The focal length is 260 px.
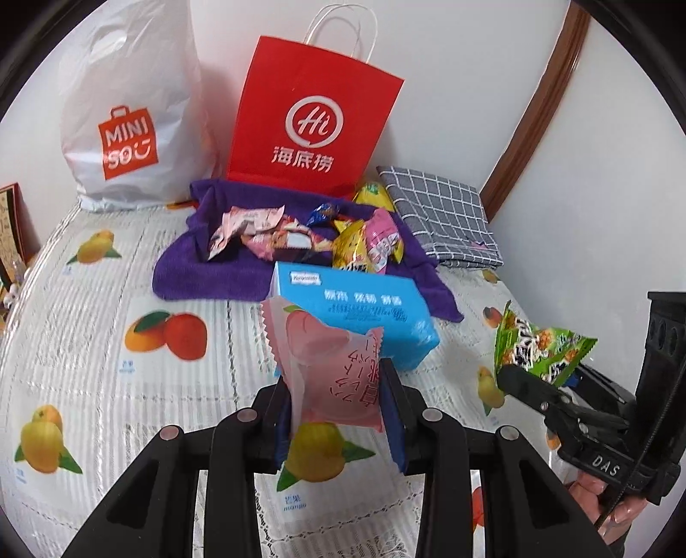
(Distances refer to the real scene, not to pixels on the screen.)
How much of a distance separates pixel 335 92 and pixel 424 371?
0.389 m

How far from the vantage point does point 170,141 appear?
245mm

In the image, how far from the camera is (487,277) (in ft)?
1.742

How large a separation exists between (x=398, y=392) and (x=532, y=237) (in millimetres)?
737

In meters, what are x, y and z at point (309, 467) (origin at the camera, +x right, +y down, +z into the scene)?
(-0.022, 0.130, 0.172)

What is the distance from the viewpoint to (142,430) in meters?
0.140

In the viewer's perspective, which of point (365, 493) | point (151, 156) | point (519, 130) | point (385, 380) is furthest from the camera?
point (519, 130)

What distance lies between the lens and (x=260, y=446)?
66 millimetres

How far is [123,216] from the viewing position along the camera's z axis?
0.903ft

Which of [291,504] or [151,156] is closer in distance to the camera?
[291,504]

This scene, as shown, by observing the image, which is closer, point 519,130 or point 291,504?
point 291,504

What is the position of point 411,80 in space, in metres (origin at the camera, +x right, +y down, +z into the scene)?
(0.151, -0.443, 0.386)

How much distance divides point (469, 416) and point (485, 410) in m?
0.032

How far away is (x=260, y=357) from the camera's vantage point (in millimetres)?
228

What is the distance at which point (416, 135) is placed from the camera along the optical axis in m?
0.493

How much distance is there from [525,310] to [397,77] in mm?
649

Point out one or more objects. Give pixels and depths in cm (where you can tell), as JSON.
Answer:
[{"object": "red paper bag", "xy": [309, 115], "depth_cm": 31.2}, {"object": "blue box", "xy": [365, 313], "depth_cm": 22.5}, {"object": "grey checked cloth", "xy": [446, 219], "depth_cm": 53.7}, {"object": "white MINISO plastic bag", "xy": [128, 128]}, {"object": "pink peach snack packet", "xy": [330, 368], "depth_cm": 10.3}, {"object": "purple towel", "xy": [193, 270], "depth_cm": 22.2}]

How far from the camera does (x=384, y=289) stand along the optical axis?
0.847ft
